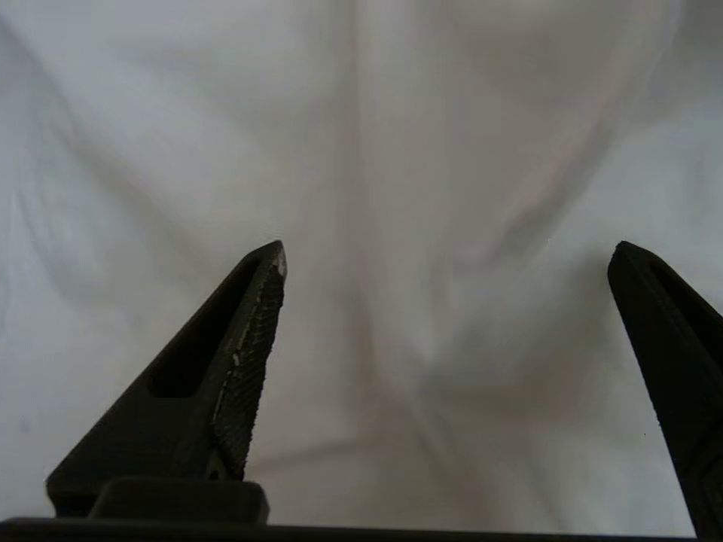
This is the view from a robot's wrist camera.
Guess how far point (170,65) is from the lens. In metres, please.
Looks like 0.184 m.
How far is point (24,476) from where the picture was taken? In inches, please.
Estimated at 5.7 in.
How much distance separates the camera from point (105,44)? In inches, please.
The depth is 7.5 in.
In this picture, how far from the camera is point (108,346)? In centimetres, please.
I'd say 15.3 cm.
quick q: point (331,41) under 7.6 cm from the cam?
No
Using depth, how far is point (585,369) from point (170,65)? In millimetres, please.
I get 174 mm.
